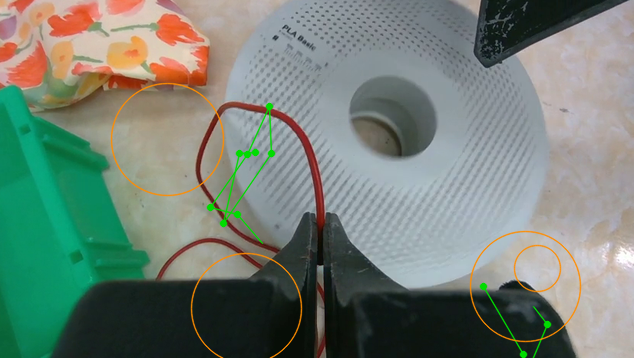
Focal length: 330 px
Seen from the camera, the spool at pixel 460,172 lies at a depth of 7.6 inches.
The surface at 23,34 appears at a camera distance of 11.1 inches.
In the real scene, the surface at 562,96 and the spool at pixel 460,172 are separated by 6.7 inches, point to point.
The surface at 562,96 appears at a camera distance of 11.1 inches.
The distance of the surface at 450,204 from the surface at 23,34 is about 14.3 inches.
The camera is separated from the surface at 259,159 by 7.1 inches.
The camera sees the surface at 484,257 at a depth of 7.2 inches.
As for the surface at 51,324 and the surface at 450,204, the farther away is the surface at 51,324.
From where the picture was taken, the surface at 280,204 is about 7.0 inches away.
